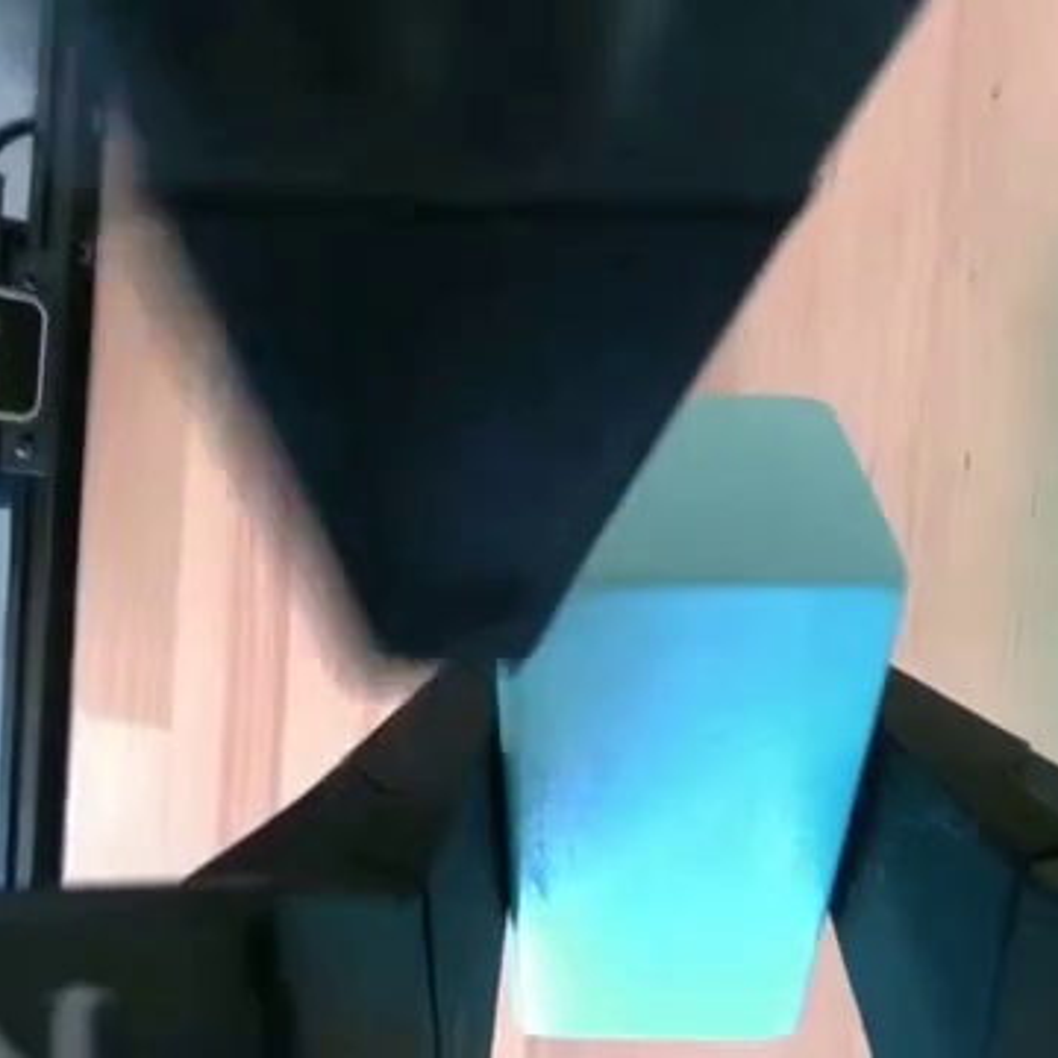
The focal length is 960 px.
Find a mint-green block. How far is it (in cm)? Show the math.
Location: (689, 706)
Edge pixels: (500, 674), (862, 766)
Size in pixels = sqrt((862 - 500)^2 + (766 - 674)^2) = 374 px
Physical size ≈ 3.1 cm
Depth = focal length * physical size / size in pixels = 960 * 3.1 / 374 = 8.0 cm
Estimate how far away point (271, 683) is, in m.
0.318
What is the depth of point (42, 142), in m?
0.337
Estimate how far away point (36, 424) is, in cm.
33.4
